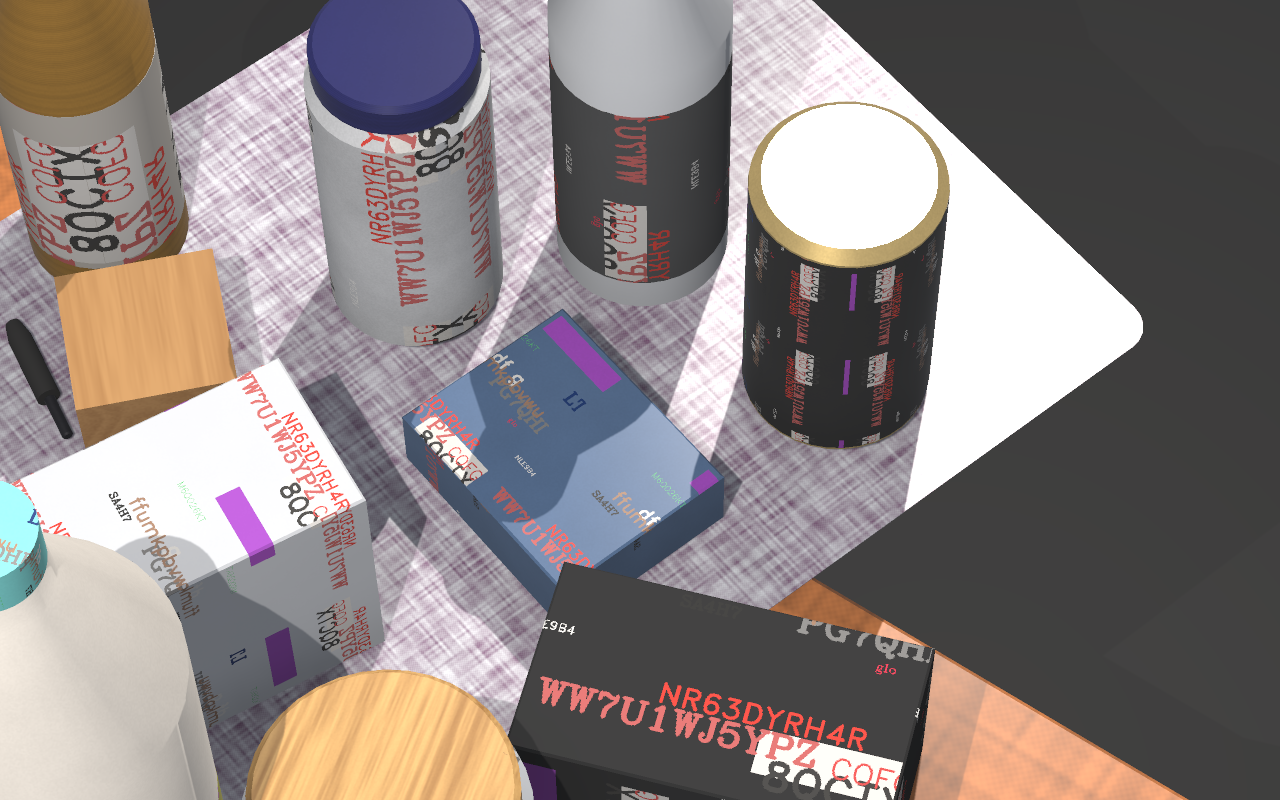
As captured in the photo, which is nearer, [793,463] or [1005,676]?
[793,463]

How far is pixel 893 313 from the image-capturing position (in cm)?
123.9

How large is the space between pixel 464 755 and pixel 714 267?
28.4cm

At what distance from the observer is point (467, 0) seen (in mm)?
1415

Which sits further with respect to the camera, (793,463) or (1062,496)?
(1062,496)

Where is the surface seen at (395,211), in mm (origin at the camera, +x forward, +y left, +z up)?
(1256, 82, 63)

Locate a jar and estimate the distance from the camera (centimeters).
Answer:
[405,166], 123.4 centimeters

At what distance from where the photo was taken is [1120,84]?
2234 millimetres

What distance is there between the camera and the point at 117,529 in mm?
1184

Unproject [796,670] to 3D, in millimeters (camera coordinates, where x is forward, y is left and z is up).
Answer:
(1182, -49, -85)

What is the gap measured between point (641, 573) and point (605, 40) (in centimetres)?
18.7

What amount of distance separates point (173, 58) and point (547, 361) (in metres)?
1.002

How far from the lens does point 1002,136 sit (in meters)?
2.214

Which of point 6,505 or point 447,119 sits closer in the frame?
point 6,505

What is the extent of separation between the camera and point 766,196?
1218mm

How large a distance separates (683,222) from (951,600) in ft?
2.564

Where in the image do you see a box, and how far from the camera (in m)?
[562, 461], 1.275 m

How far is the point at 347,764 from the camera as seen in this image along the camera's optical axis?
1.120 m

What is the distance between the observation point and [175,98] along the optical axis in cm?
223.3
